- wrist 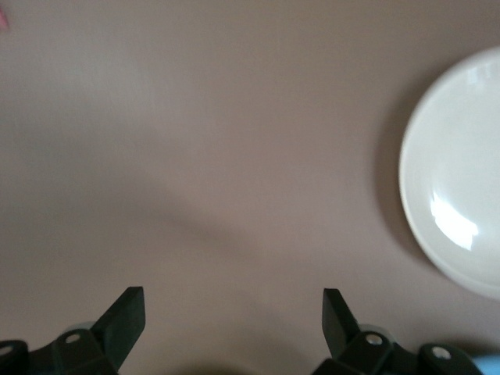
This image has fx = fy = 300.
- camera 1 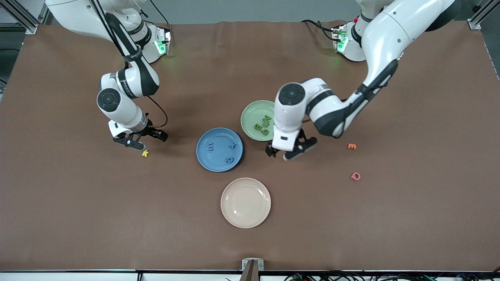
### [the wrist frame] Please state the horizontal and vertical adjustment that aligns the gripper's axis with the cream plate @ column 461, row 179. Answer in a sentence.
Shift it 19.0 centimetres to the right and 6.3 centimetres up.

